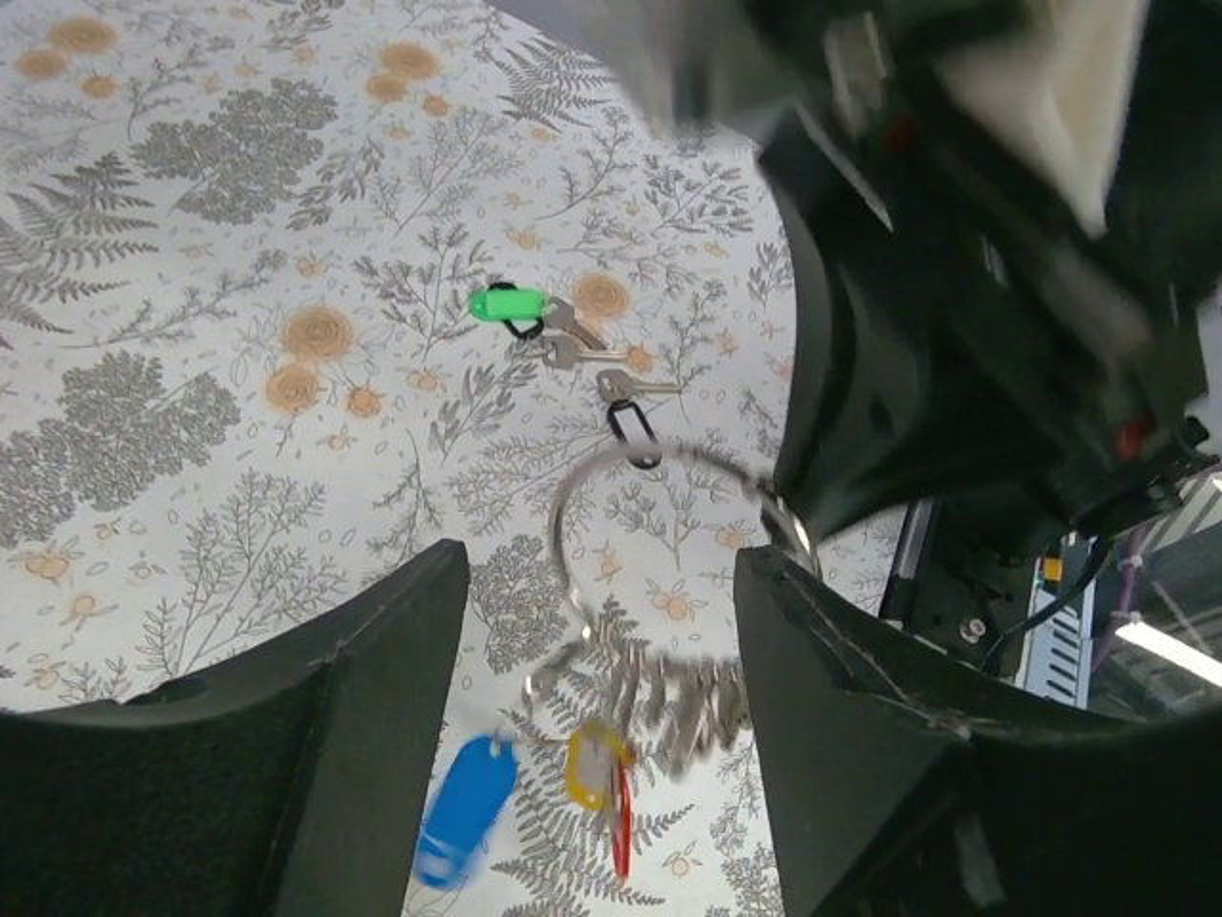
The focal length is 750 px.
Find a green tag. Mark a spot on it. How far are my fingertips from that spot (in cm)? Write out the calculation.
Where the fingertips would meet: at (596, 561), depth: about 14.9 cm
Green tag: at (489, 304), depth: about 47.1 cm
Ahead = object depth - fingertip depth = 47.1 - 14.9 = 32.2 cm
Right of the fingertips: about -7.6 cm
Down from the fingertips: about -12.2 cm
Straight-line distance = sqrt(ahead^2 + right^2 + down^2) = sqrt(32.2^2 + (-7.6)^2 + (-12.2)^2) = 35.3 cm
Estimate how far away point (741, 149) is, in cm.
62.3
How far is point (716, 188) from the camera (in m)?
0.590
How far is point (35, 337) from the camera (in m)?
0.393
